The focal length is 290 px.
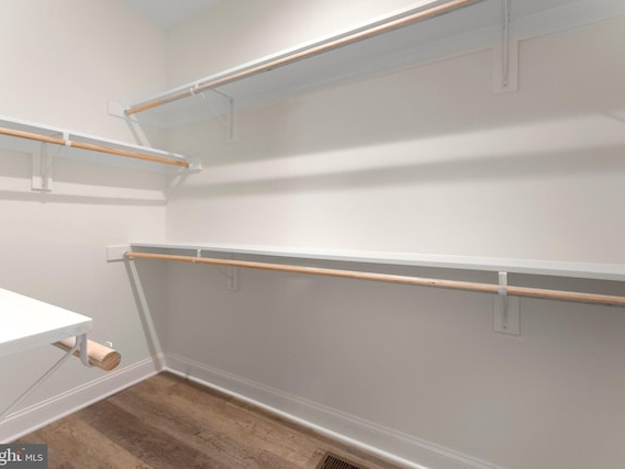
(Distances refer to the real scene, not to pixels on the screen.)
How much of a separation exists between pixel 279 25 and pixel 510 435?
2319 mm

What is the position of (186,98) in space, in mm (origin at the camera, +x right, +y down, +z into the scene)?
(-770, -835, 1812)

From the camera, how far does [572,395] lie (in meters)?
1.04

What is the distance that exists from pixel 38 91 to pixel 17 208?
643 mm

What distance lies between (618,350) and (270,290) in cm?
152

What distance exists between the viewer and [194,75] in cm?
208

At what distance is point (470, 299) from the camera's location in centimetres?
120

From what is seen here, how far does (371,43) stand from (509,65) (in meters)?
0.56

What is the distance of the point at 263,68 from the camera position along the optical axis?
133cm

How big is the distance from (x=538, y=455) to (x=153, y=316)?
2.34m

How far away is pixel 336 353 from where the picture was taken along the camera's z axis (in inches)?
59.9

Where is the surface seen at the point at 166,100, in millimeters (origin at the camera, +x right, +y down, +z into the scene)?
(-838, -772, 1707)

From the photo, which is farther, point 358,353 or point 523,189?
point 358,353

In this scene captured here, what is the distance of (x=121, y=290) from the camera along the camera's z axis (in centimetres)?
200

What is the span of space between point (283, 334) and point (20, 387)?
1.35 meters

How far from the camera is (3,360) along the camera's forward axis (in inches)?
61.9

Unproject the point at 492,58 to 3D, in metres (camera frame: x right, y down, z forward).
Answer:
(0.72, -0.70, 1.14)

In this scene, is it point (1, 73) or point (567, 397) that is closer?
point (567, 397)

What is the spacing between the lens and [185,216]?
2.14 metres

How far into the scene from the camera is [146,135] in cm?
215

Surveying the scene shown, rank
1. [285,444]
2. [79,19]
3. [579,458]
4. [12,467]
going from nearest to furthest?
[12,467] < [579,458] < [285,444] < [79,19]

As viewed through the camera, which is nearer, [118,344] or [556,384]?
[556,384]

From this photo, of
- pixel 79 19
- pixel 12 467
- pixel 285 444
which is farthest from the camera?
pixel 79 19
